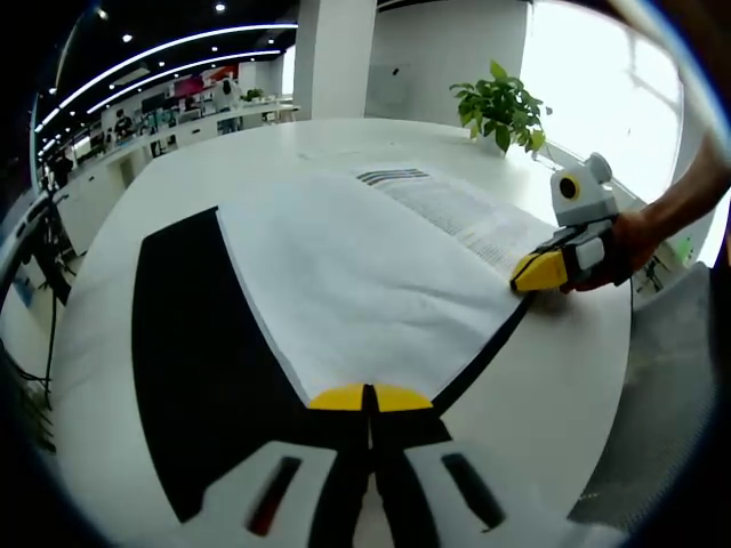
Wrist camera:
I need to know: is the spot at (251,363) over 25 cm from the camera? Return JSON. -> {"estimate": false}
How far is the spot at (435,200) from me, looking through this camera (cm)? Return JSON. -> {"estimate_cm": 29}
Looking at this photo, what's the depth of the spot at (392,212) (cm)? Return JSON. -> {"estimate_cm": 26}
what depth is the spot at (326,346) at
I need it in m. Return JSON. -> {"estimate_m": 0.14}
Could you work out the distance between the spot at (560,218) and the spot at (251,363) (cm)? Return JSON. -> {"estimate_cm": 31}
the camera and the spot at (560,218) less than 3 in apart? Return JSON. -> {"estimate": false}
